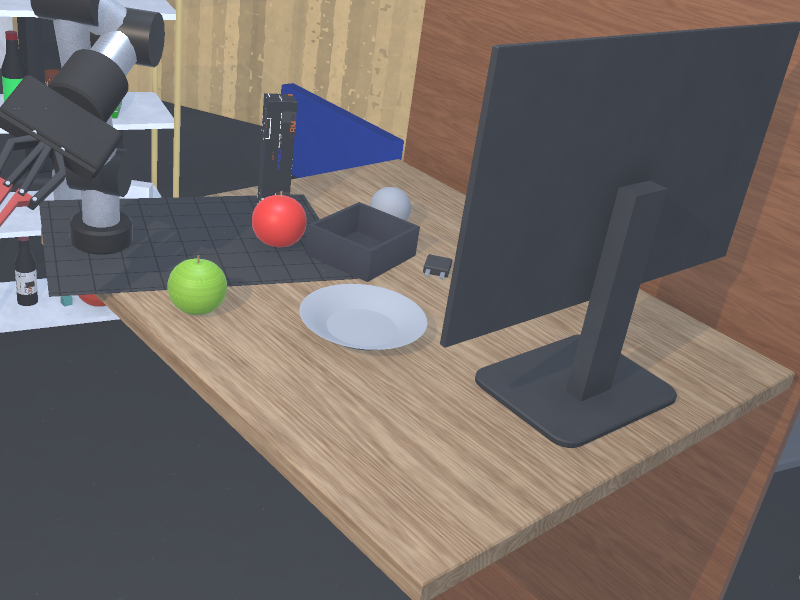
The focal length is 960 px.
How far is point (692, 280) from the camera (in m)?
1.424
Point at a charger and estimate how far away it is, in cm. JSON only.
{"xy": [437, 266], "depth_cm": 141.7}
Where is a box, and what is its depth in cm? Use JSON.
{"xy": [277, 145], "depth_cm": 146.3}
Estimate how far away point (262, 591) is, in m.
2.087
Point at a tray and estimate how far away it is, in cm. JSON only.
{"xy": [366, 233], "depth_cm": 150.1}
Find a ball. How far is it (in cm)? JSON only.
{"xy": [392, 202], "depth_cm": 150.0}
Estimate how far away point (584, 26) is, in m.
1.462
